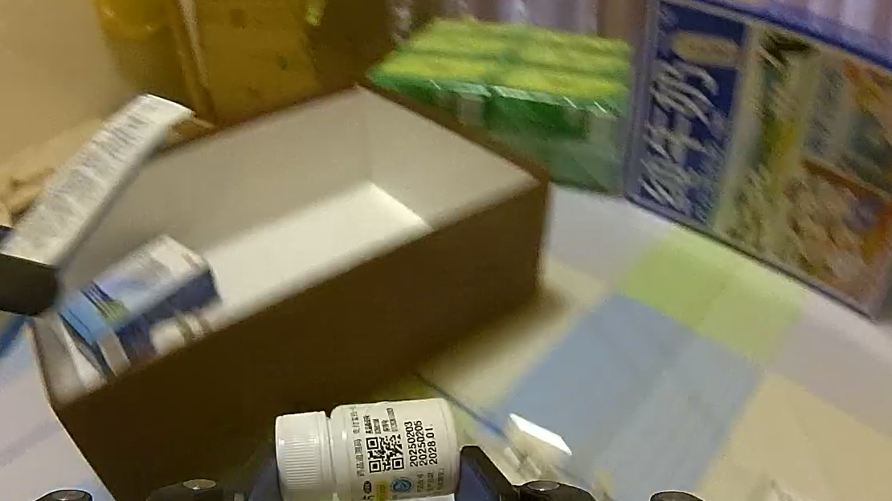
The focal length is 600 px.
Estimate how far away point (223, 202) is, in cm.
52.6
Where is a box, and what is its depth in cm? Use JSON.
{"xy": [372, 274], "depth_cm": 33.8}
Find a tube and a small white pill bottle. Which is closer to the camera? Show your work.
Tube: at (83, 193), depth: about 19.5 cm
Small white pill bottle: at (368, 453), depth: about 12.7 cm
Depths: 12.7 < 19.5
Closer to the camera: small white pill bottle
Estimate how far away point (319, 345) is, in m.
0.345
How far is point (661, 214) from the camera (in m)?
0.535
